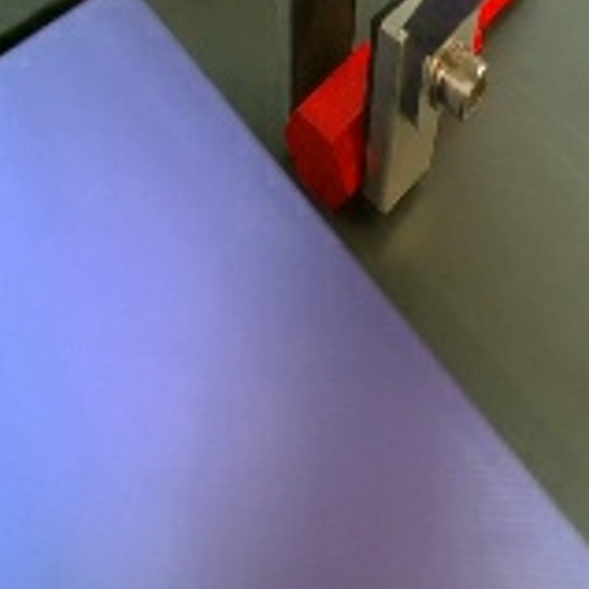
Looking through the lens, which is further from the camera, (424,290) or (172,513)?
(424,290)

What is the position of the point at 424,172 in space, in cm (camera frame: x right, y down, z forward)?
(3.4, -2.4, 15.0)

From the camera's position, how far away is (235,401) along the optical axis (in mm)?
71

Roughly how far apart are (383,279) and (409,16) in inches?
1.87

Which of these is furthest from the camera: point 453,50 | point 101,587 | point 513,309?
point 513,309

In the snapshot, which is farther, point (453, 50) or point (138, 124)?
point (453, 50)

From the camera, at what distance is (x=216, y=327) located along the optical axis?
0.244 ft

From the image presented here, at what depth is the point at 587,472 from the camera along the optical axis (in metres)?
0.118

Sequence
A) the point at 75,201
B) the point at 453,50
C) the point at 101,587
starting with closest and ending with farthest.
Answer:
the point at 101,587 → the point at 75,201 → the point at 453,50

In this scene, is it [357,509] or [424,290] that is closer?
[357,509]

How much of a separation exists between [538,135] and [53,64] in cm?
12.2

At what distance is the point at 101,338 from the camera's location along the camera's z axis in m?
0.075

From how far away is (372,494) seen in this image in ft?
0.214

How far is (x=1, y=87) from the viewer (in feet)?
0.310

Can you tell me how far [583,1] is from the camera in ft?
0.573

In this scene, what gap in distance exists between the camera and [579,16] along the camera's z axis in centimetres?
17.2

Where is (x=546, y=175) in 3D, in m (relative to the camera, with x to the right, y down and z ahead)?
(0.066, -0.023, 0.149)

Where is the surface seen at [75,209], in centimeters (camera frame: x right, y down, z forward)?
(-3.1, -0.9, 8.3)

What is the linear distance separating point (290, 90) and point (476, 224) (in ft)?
0.174

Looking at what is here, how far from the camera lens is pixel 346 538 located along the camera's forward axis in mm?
63

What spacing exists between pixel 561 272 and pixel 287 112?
0.074 metres

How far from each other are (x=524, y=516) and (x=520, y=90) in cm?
12.3
